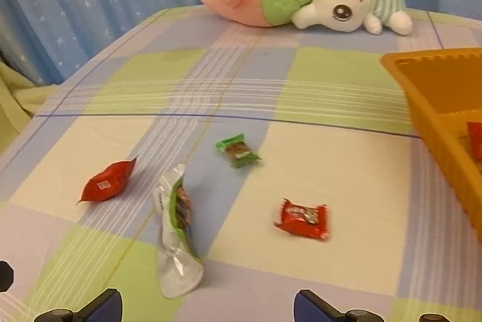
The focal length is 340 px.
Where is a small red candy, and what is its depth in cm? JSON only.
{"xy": [302, 219], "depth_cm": 24.8}
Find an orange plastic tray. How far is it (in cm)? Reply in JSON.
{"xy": [451, 79], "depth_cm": 26.3}
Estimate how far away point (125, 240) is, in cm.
30.1
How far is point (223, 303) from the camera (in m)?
0.239
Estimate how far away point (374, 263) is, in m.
0.225
